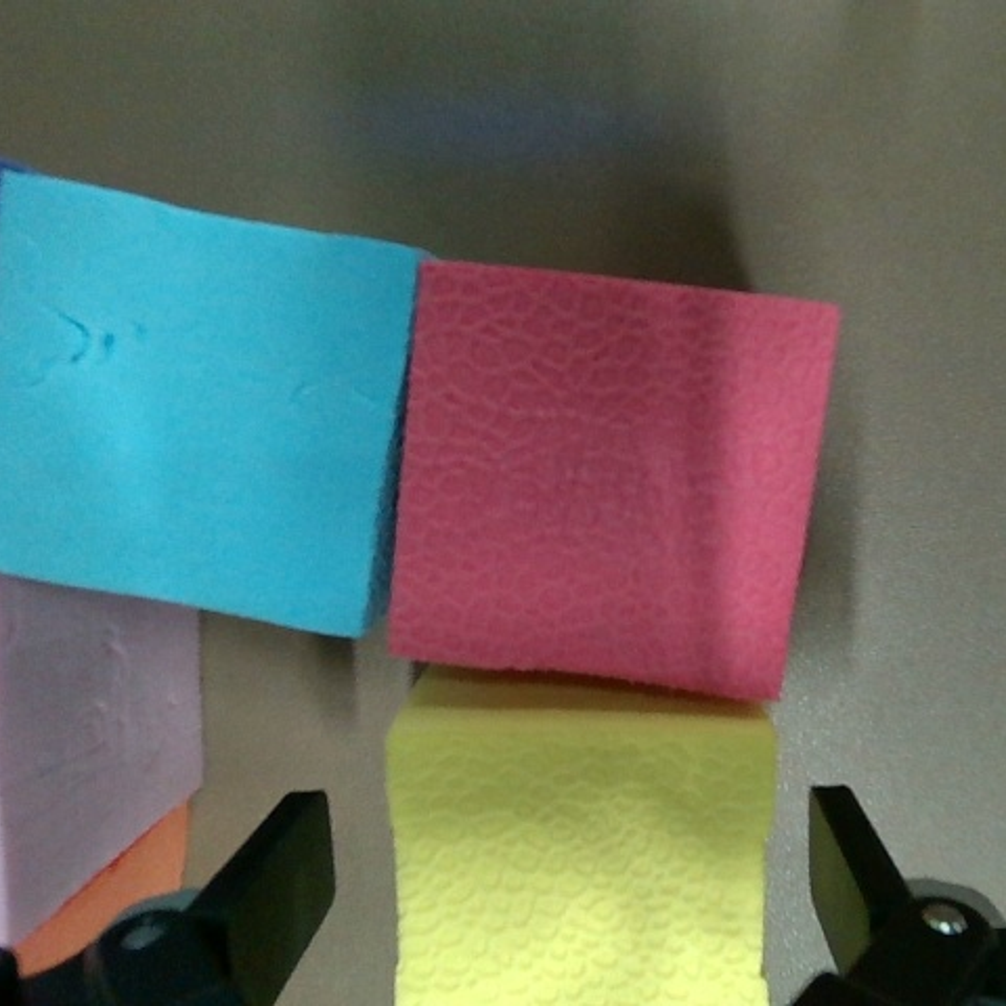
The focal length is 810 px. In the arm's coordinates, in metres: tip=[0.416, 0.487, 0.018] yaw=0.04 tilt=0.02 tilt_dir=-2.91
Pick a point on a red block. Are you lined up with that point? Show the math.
Red block: at (610, 493)
Going straight down, the gripper lands at: (571, 801)
Gap right in the image ≈ 0.010 m
Gap up in the image ≈ 0.066 m
Image right, in the arm's axes = (cos(yaw), sin(yaw)) = (cos(0.04), sin(0.04)) = (0.999, 0.040)
Image up, in the arm's axes = (-sin(yaw), cos(yaw)) = (-0.040, 0.999)
Move = gap right × image right + gap up × image up = 0.010 × (0.999, 0.040) + 0.066 × (-0.040, 0.999) = (0.007, 0.066) m
Target = tip + move = (0.416, 0.487) + (0.007, 0.066) = (0.423, 0.553) m
Distance to move = √(0.007² + 0.066²) = 0.066 m
Lined up (within 0.02 m)? 0.066 ≥ 0.02, so no
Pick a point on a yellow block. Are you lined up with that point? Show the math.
Yellow block: at (579, 849)
Going straight down, the gripper lands at: (571, 801)
Gap right in the image ≈ 0.004 m
Gap up in the image ≈ 0.013 m (measured parallel to the ground, though from here the point appears below the landing spot)
Image right, in the arm's axes = (cos(yaw), sin(yaw)) = (cos(0.04), sin(0.04)) = (0.999, 0.040)
Image up, in the arm's axes = (-sin(yaw), cos(yaw)) = (-0.040, 0.999)
Move = gap right × image right + gap up × image up = 0.004 × (0.999, 0.040) + 0.013 × (-0.040, 0.999) = (0.003, 0.013) m
Target = tip + move = (0.416, 0.487) + (0.003, 0.013) = (0.419, 0.500) m
Distance to move = √(0.003² + 0.013²) = 0.013 m
Lined up (within 0.02 m)? 0.013 < 0.02, so yes
